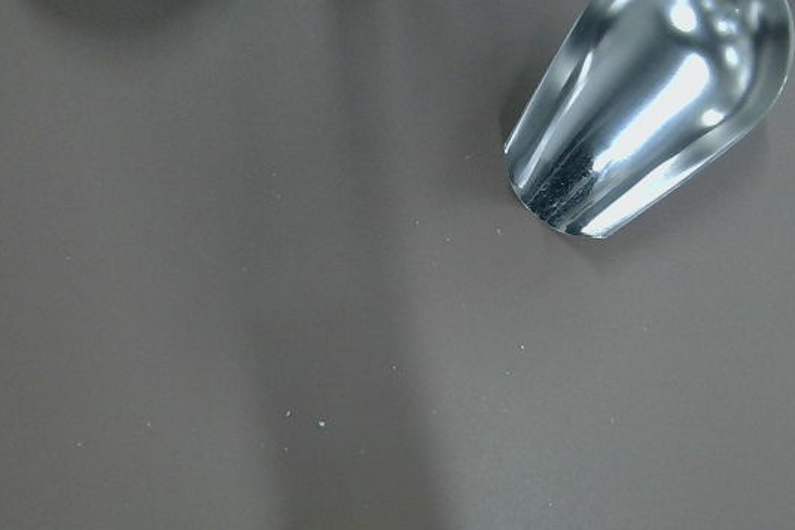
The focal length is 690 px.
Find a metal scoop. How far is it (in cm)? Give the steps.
Pixel: (672, 64)
Edges: (582, 14), (747, 131)
Size in pixels = √((747 − 582)² + (131 − 14)²) = 202 px
True size ≈ 9.8 cm
Distance = focal length × true size ÷ size in pixels = 690 × 9.8 ÷ 202 = 33.5 cm
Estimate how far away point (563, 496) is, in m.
0.375
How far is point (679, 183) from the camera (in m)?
0.340
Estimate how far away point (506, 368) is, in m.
0.373
